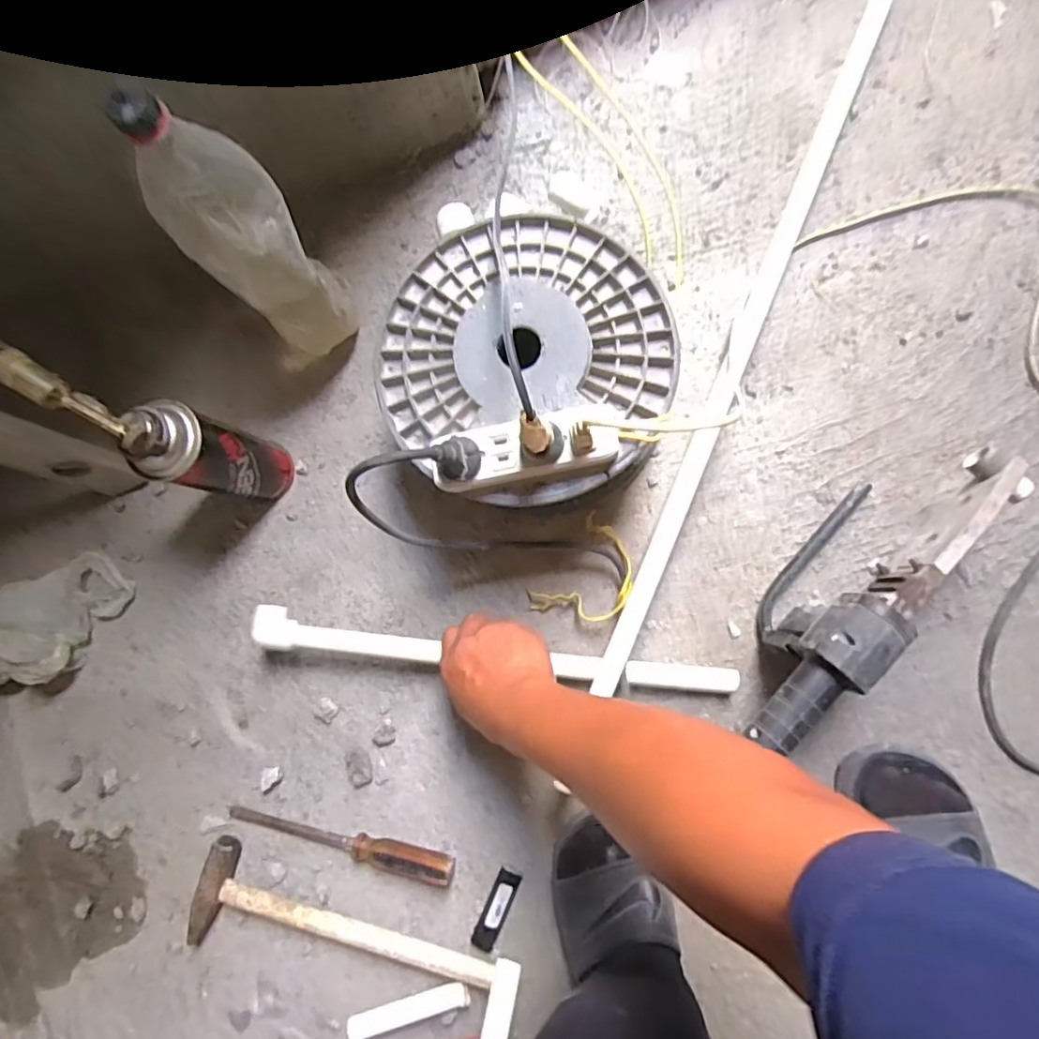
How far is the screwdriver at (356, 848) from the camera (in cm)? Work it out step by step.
Opposite edges: (233, 805), (453, 874)
Physical size across the line of sight ≈ 22.7 cm
Apparent size = √((453 − 233)² + (874 − 805)²) = 231 px
Focal length ≈ 600 px
Depth = focal length × physical size / apparent size = 600 × 22.7 / 231 = 59.0 cm
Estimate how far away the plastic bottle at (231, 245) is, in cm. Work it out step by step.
Opposite edges: (110, 94), (350, 339)
Physical size across the line of sight ≈ 29.3 cm
Apparent size = √((350 − 110)² + (339 − 94)²) = 343 px
Depth = focal length × physical size / apparent size = 600 × 29.3 / 343 = 51.3 cm
